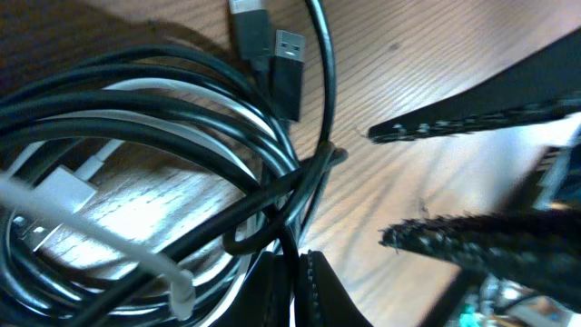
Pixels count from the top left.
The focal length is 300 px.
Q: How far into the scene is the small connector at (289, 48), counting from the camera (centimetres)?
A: 13.4
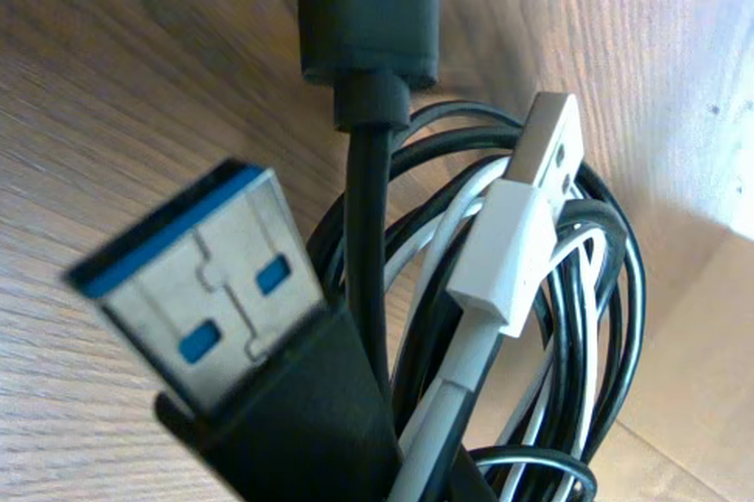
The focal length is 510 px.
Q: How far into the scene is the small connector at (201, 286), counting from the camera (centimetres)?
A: 4.6
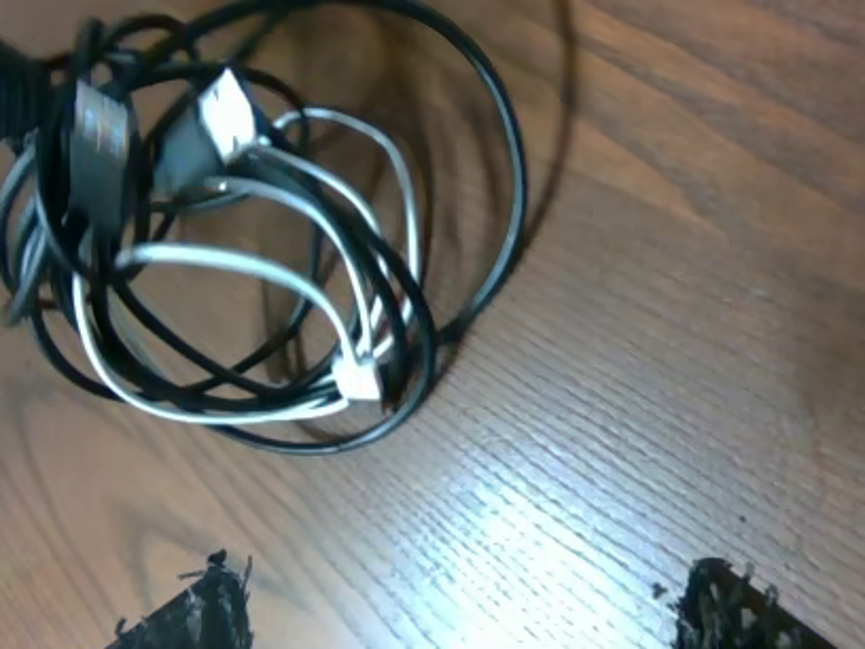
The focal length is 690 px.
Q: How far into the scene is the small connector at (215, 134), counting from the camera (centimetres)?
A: 18.2
